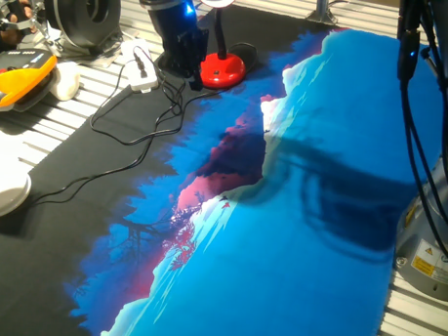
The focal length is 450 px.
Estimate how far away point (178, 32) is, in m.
0.726
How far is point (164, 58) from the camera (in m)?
0.747
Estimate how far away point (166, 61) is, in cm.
74.5
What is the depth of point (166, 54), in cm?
74.7
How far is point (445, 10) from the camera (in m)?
0.487
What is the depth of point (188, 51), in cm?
77.0
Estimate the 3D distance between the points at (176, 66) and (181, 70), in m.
0.015
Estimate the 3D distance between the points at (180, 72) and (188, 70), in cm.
2.8
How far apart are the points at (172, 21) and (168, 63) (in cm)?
6.7
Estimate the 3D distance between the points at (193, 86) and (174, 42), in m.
0.099
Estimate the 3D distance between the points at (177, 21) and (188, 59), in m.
0.075
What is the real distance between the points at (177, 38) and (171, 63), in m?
0.044
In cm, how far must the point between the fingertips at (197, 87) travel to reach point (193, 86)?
2.3
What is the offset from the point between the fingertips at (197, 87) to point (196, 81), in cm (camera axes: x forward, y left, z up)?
-2.6, -0.1, 0.6
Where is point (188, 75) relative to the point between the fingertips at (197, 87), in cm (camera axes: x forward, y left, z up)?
-4.2, 1.0, 1.3
